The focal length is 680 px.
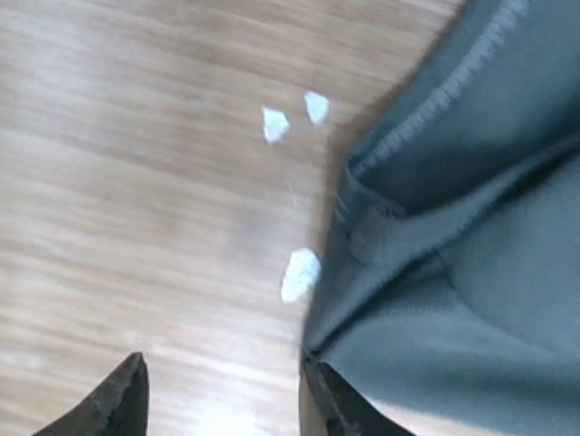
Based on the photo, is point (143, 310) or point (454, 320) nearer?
point (454, 320)

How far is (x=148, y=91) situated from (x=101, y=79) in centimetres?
1.1

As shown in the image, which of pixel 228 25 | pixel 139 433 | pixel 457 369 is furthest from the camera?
pixel 457 369

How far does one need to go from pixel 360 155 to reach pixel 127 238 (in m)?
0.06

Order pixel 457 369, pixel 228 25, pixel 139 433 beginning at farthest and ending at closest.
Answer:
pixel 457 369 → pixel 228 25 → pixel 139 433

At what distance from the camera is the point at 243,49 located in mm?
153

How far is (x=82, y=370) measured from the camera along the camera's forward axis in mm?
198

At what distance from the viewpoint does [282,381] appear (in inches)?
7.76

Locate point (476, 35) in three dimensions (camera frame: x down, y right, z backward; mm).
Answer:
(-37, 38, -148)

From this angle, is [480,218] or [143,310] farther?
[143,310]

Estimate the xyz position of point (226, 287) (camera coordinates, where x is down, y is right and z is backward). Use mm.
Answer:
(19, -17, -182)

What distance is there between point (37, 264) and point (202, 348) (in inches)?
2.02

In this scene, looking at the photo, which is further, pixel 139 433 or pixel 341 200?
pixel 341 200

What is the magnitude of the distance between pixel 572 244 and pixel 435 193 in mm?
32

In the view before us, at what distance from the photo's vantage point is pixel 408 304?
0.17m

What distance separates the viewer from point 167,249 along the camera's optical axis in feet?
0.58

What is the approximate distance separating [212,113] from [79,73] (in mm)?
32

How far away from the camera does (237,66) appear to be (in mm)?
155

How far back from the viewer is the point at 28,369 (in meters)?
0.20

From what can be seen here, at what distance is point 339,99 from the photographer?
158mm

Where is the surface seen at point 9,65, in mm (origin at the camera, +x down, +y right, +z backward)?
(-35, -64, -156)

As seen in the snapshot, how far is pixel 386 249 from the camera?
15.3cm

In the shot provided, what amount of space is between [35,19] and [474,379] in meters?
0.14
